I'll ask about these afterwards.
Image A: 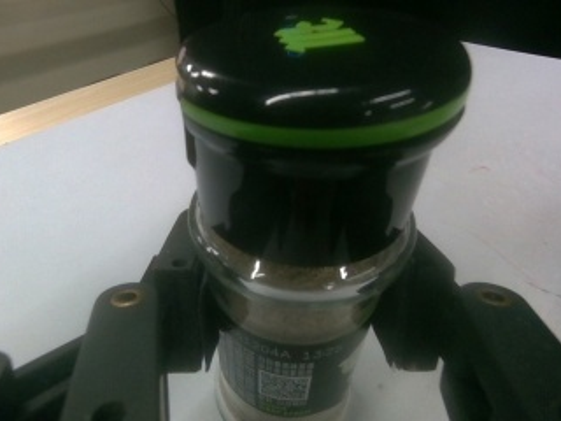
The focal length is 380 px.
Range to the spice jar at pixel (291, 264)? 2.5 inches
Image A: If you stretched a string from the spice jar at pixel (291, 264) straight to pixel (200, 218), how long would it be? 0.8 inches
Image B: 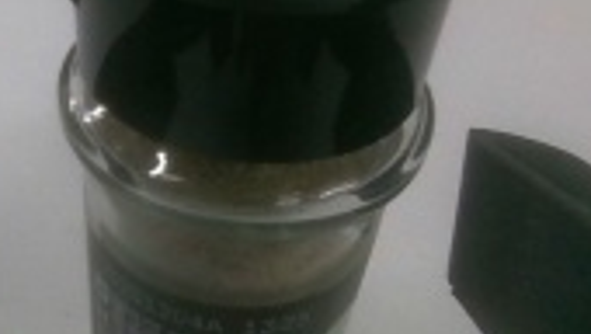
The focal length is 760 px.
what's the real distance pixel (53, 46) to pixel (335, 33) 7.1 inches
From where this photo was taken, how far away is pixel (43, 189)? 7.0 inches
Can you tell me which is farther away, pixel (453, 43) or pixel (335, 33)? Pixel (453, 43)
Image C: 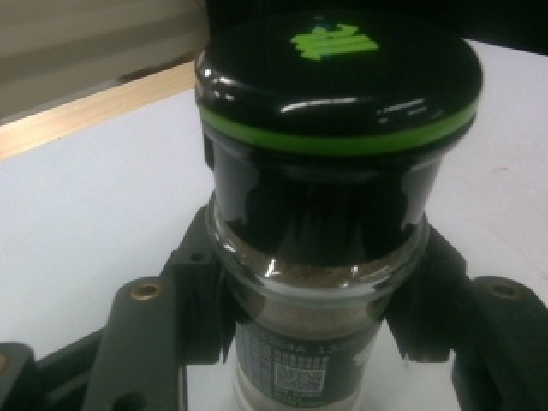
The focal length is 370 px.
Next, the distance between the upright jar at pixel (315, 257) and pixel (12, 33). 55.9 inches
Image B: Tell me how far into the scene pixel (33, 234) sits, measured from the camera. 6.6 inches
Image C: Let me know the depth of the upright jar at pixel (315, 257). 2.3 inches
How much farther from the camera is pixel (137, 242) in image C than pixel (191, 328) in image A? 4.4 inches
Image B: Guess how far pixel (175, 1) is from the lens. 2.4 inches
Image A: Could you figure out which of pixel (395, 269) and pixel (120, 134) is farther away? Pixel (120, 134)
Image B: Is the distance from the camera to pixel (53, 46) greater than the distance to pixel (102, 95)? Yes
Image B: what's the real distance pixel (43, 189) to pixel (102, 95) 4.5 inches
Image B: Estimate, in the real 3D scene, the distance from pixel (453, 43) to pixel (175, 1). 8.0 inches
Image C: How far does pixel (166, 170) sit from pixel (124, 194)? 1.2 inches
